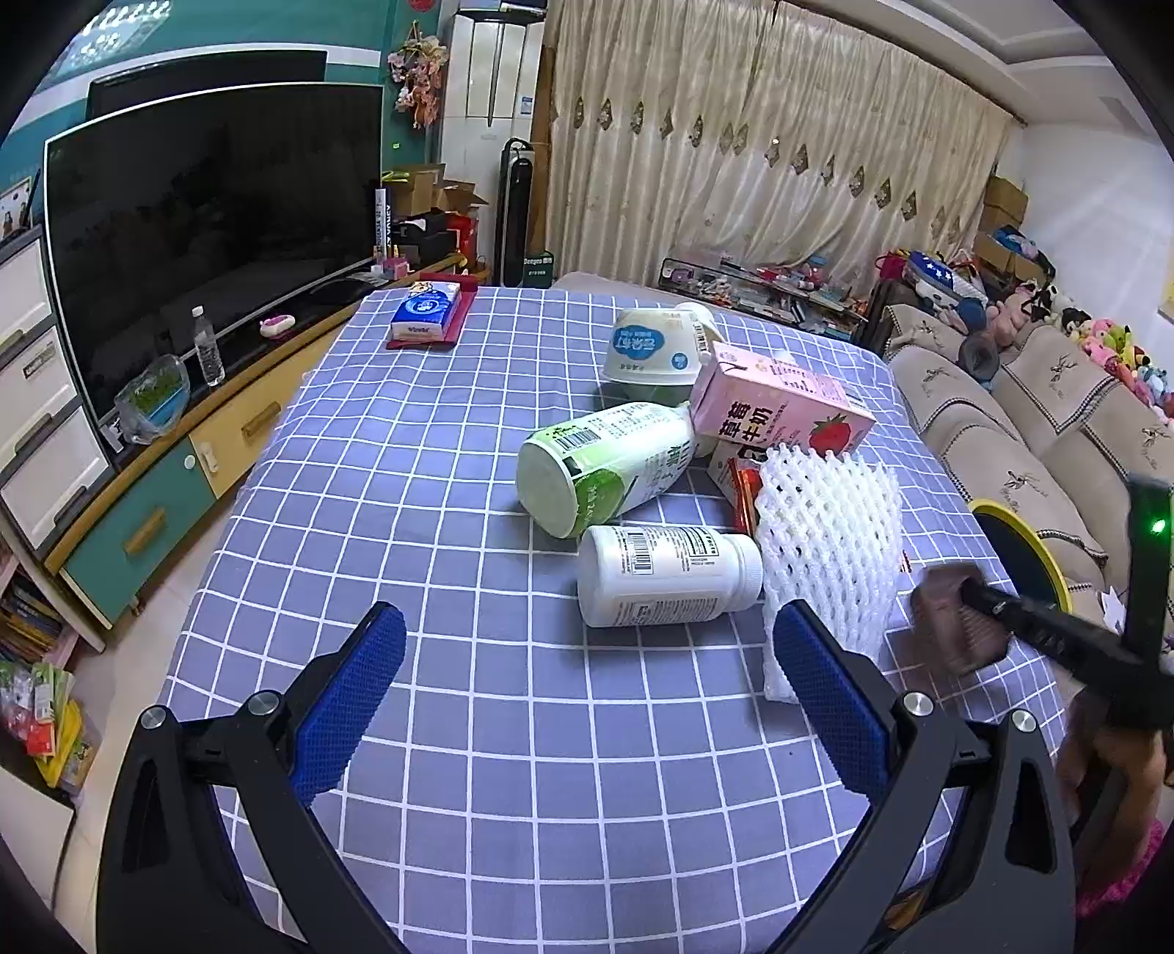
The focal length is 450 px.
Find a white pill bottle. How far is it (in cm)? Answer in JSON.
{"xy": [637, 574], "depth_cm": 18.5}
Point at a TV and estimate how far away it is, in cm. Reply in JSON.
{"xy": [266, 200], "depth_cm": 100.5}
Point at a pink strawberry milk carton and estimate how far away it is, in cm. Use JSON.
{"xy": [752, 398], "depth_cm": 24.4}
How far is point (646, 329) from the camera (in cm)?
30.5
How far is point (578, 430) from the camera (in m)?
0.236
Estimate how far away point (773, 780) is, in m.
0.157
